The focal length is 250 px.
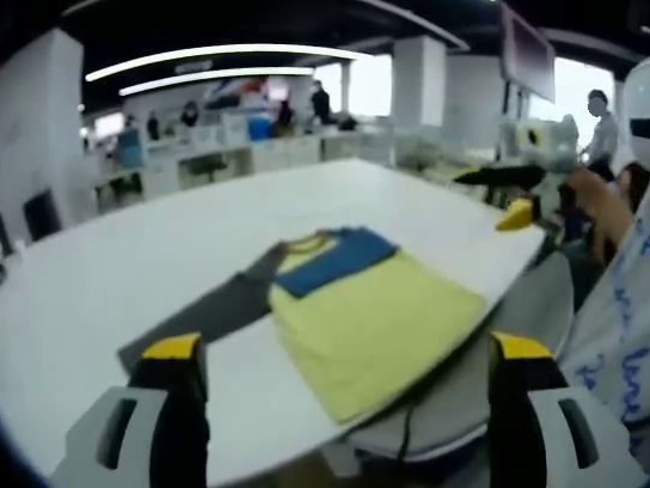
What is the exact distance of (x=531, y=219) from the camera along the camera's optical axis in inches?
7.73

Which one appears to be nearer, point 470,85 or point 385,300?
point 385,300

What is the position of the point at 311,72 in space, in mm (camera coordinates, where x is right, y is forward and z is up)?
(-480, 6005, 4811)

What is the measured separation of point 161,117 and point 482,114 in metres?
7.592

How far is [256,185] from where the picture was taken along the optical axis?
3.569 ft

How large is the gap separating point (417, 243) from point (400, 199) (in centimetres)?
33.5

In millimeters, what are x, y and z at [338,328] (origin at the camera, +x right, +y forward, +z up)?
(21, 408, -140)

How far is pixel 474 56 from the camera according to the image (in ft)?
11.342

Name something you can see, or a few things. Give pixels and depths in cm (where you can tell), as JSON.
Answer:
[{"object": "white table", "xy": [97, 275]}, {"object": "shirt", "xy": [366, 317], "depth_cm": 42.7}]

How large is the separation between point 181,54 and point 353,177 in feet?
16.232

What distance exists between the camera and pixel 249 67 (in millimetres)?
5296

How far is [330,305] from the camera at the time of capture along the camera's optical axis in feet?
1.494

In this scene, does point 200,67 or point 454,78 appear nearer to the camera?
point 454,78

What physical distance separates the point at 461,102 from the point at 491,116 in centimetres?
73.7

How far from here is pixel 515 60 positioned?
1.754 feet

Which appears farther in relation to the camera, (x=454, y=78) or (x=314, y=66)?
(x=314, y=66)

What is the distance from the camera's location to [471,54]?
348.2cm

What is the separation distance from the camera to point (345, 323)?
1.367 feet
